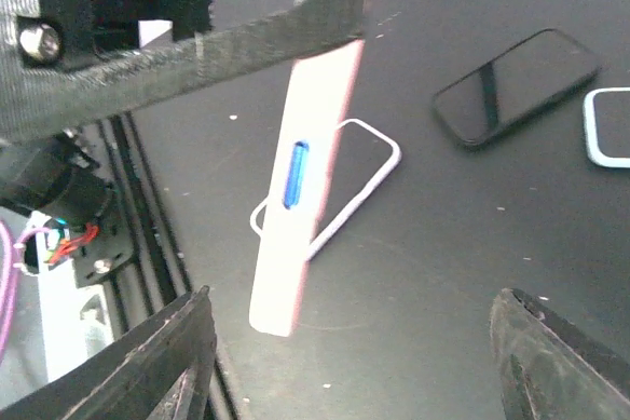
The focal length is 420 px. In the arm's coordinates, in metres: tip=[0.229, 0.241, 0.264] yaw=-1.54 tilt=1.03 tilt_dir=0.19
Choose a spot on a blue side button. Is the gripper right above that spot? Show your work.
Blue side button: pixel (296, 172)
Going straight down, the gripper lands at: (441, 392)
Error right in the picture ≈ -0.012 m
Error up in the picture ≈ 0.033 m
Picture right, in the arm's axes = (cos(yaw), sin(yaw)) = (cos(-1.54), sin(-1.54)) = (0.031, -1.000)
Picture up, in the arm's axes = (-sin(yaw), cos(yaw)) = (1.000, 0.031)
Move = error right × picture right + error up × picture up = -0.012 × (0.031, -1.000) + 0.033 × (1.000, 0.031) = (0.033, 0.013) m
New position = tip + move = (0.229, 0.241) + (0.033, 0.013) = (0.262, 0.254) m
Length of the move = √(0.033² + 0.013²) = 0.035 m
Lined up (within 0.02 m)? 0.035 ≥ 0.02, so no
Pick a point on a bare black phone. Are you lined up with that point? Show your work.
Bare black phone: pixel (516, 86)
Going straight down, the gripper lands at: (441, 392)
Error right in the picture ≈ 0.101 m
Error up in the picture ≈ 0.255 m
Picture right, in the arm's axes = (cos(yaw), sin(yaw)) = (cos(-1.54), sin(-1.54)) = (0.031, -1.000)
Picture up, in the arm's axes = (-sin(yaw), cos(yaw)) = (1.000, 0.031)
Move = error right × picture right + error up × picture up = 0.101 × (0.031, -1.000) + 0.255 × (1.000, 0.031) = (0.258, -0.093) m
New position = tip + move = (0.229, 0.241) + (0.258, -0.093) = (0.487, 0.148) m
Length of the move = √(0.258² + (-0.093)²) = 0.274 m
Lined up (within 0.02 m)? 0.274 ≥ 0.02, so no
